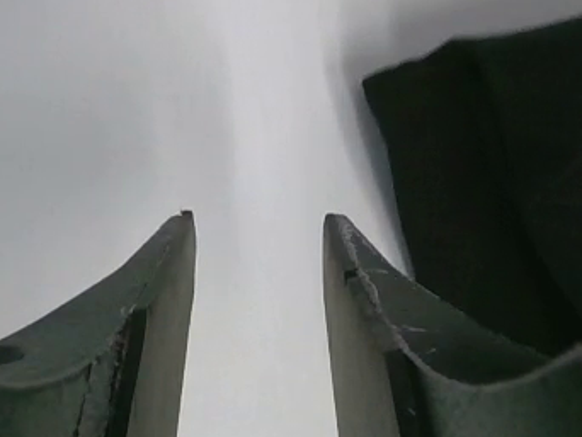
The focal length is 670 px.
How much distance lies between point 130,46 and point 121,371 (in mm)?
140

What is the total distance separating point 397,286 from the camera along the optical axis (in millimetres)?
104

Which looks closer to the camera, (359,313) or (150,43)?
(359,313)

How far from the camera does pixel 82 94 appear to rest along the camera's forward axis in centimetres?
19.1

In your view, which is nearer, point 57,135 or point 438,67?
point 57,135

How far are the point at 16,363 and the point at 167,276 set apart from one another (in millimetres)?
40

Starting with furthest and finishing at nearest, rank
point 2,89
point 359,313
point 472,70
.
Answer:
point 472,70
point 2,89
point 359,313

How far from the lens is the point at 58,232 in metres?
0.19

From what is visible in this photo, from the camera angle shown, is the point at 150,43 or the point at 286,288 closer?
the point at 150,43

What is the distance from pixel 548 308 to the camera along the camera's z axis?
0.24m

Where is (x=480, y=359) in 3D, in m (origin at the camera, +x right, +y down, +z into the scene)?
(0.021, 0.015, 0.075)

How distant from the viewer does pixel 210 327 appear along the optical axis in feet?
0.70

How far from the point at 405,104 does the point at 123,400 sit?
0.17m

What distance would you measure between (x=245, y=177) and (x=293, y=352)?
60 millimetres

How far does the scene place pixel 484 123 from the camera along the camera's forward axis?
22.9 centimetres

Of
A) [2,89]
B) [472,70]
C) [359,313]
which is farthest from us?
[472,70]

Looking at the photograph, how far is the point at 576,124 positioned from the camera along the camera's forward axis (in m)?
0.23

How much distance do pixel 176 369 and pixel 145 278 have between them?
0.074 ft

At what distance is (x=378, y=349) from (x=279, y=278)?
139 millimetres

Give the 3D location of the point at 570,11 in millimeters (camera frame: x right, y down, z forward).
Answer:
(110, -82, 258)

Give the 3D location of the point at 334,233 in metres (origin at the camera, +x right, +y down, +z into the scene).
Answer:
(0.009, 0.003, 0.135)

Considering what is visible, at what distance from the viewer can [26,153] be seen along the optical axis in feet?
0.61

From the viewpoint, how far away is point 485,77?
0.22 m
